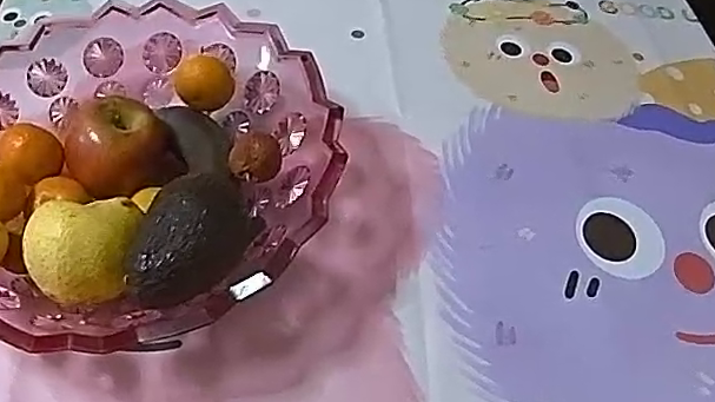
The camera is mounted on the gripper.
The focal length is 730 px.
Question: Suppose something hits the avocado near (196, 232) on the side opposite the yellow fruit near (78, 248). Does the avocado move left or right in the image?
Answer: left

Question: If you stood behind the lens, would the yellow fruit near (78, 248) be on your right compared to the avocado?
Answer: no

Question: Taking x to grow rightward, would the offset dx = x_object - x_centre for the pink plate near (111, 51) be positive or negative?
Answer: negative

